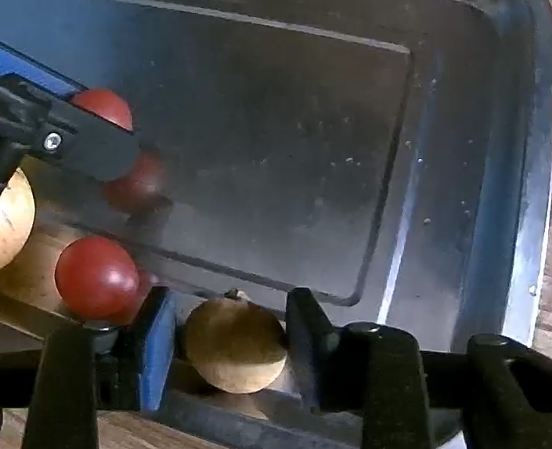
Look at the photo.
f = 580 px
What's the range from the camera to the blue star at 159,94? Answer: Not in frame
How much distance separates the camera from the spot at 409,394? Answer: 7.7cm
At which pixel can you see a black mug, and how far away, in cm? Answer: Not in this picture
